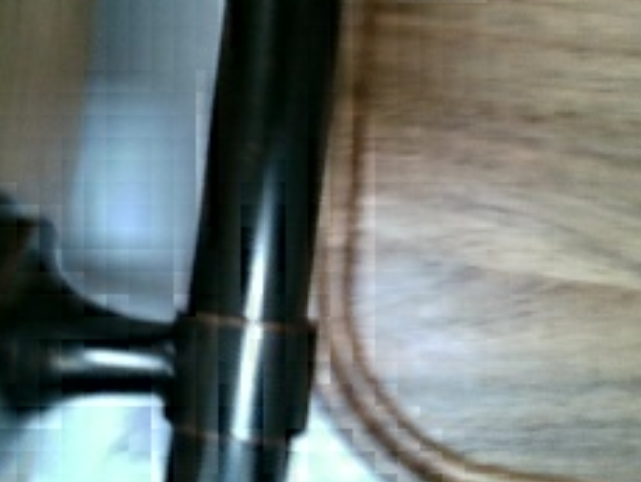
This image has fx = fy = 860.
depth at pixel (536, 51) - 221 millimeters.
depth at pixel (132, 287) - 231 millimeters.
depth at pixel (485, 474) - 222 millimeters.
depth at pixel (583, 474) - 222 millimeters.
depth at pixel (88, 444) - 233 millimeters.
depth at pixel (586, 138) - 220 millimeters.
